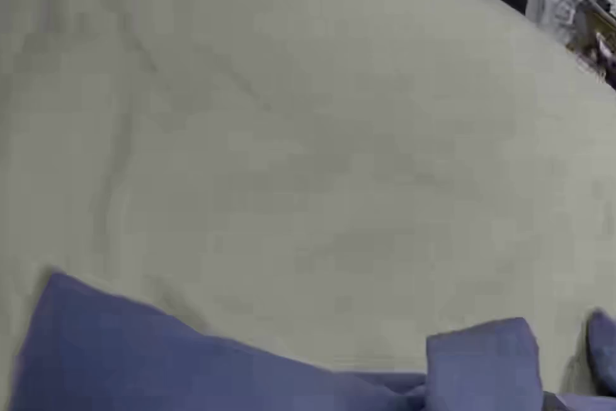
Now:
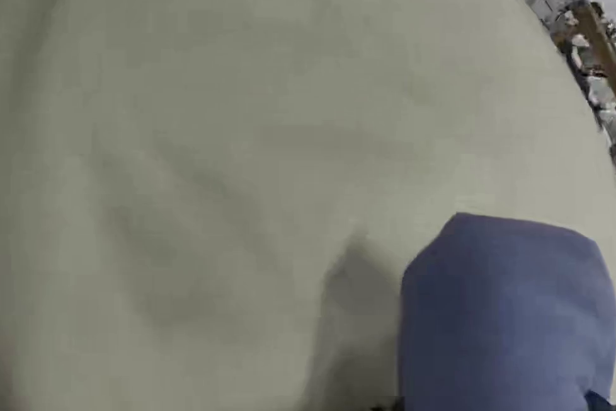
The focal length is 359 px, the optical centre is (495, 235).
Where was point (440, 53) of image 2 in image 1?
[437, 119]
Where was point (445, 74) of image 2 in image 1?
[446, 138]
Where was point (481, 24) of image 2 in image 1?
[480, 68]
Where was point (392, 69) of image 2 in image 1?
[390, 156]
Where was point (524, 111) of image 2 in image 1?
[542, 139]
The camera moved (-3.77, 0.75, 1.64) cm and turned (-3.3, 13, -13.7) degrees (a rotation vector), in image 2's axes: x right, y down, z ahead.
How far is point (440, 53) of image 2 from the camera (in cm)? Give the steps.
Same point in image 1: (437, 119)
Lens distortion: too large to triangulate
Estimated depth ≈ 21.7 cm
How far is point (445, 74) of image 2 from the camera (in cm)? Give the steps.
Same point in image 1: (446, 138)
Lens distortion: too large to triangulate
Estimated depth ≈ 21.1 cm
